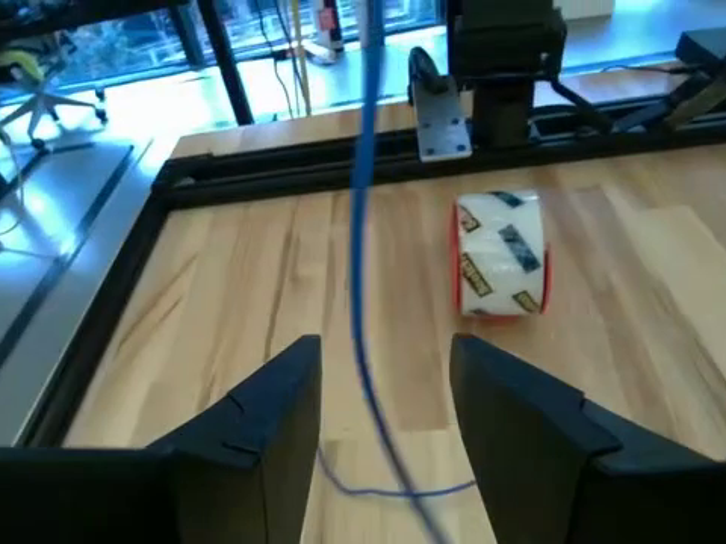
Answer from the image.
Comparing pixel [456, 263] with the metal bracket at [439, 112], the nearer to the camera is pixel [456, 263].
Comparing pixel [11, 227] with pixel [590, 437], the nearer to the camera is pixel [590, 437].
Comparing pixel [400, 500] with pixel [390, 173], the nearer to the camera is pixel [400, 500].
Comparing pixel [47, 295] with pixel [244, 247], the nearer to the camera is pixel [244, 247].
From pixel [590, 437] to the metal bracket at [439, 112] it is 53.1 centimeters.
